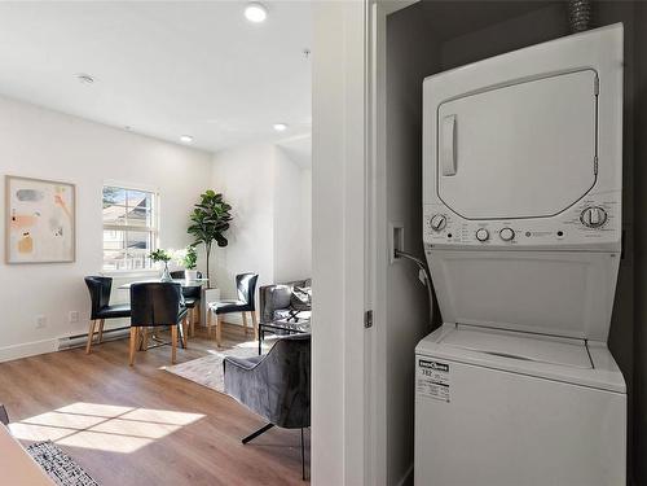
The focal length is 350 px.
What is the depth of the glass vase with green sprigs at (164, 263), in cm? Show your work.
Edge pixels: (155, 249), (171, 280)
Actual span ≈ 41.8 cm
Span in pixels = √((171 - 155)² + (280 - 249)²) = 35 px
Distance from the camera = focal length × actual span / span in pixels = 350 × 41.8 / 35 = 418.0 cm
